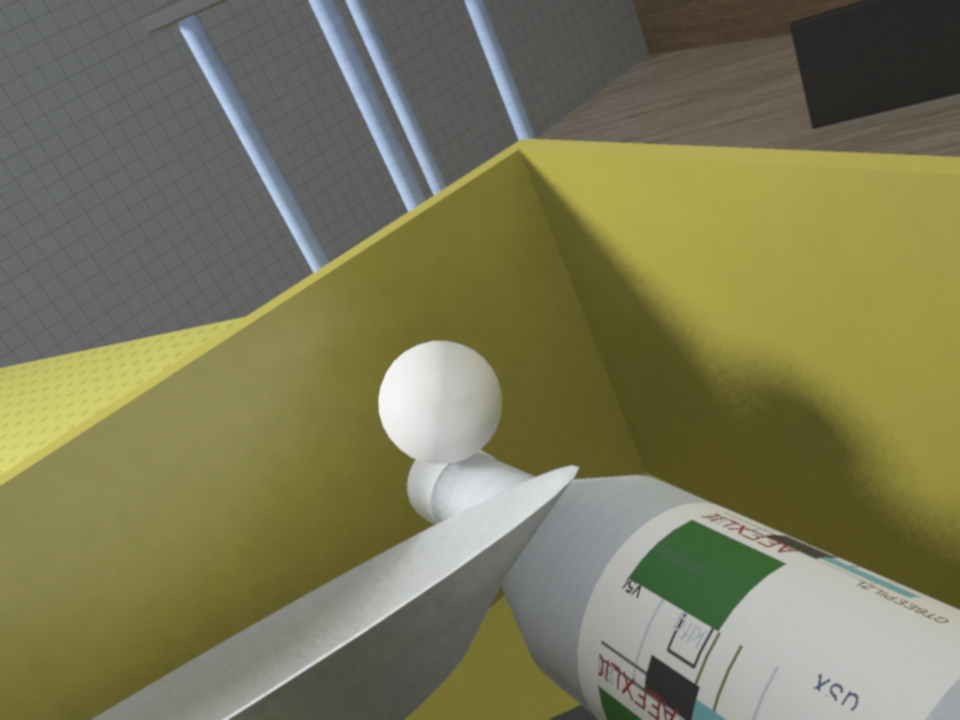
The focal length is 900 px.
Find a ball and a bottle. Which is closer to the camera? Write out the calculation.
Ball: pixel (440, 402), depth: about 27.1 cm
Bottle: pixel (705, 609), depth: about 18.0 cm
Compare the depths: 18.0 < 27.1
Closer to the camera: bottle
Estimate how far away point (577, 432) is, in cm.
39.2
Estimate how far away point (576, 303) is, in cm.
37.6
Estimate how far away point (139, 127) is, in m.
2.59
